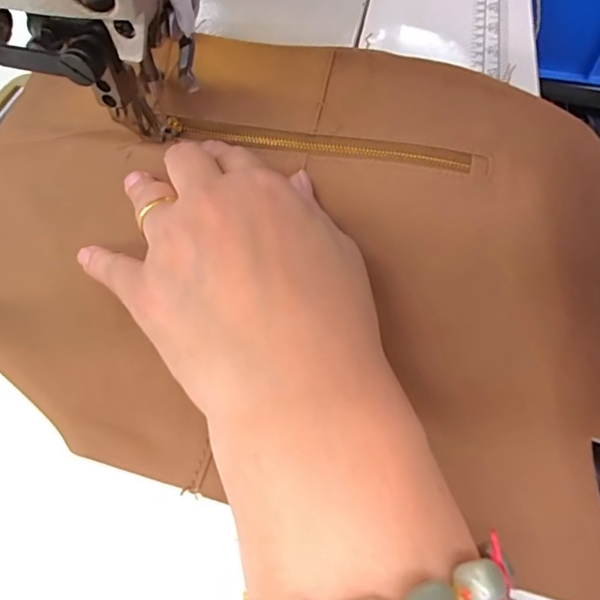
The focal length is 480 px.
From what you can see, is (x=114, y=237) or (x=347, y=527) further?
(x=114, y=237)

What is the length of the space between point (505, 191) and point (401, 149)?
0.054 m

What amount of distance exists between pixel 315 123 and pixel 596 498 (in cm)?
20.3

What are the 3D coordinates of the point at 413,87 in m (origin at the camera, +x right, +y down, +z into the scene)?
(0.061, -0.116, 0.252)

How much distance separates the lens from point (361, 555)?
111 mm

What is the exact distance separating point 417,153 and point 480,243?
0.058m

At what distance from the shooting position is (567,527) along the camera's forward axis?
17.1 centimetres

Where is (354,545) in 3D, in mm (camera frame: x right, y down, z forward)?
(12, 53, 112)

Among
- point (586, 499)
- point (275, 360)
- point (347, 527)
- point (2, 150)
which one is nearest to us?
point (347, 527)

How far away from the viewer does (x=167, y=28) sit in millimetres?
192

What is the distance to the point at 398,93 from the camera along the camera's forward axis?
9.86 inches

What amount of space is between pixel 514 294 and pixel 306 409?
4.88 inches

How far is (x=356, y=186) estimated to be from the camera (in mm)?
238

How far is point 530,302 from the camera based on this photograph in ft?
0.688

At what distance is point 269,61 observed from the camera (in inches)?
10.64

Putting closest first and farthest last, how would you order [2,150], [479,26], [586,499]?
[586,499] → [2,150] → [479,26]

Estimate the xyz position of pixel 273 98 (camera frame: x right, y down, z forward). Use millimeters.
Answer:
(-15, -113, 260)

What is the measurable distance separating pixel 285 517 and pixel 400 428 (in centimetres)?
3.7

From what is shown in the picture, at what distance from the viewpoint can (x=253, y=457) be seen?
128 mm

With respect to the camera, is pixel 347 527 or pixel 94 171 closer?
pixel 347 527

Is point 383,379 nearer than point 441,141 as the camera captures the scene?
Yes

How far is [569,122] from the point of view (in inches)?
10.72

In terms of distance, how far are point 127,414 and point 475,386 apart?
13.0cm
